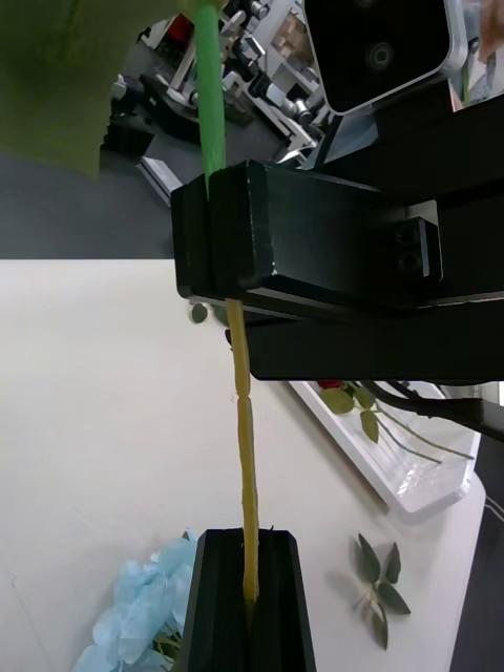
In terms of distance from the camera, does the spot at (80, 534) exceed the blue flower @ (142, 620)?
Yes

Given the spot at (135, 243) and the spot at (24, 407), return the one farther from the camera. Use a full sentence.
Comparing the spot at (24, 407) and the spot at (135, 243), the more distant object is the spot at (135, 243).

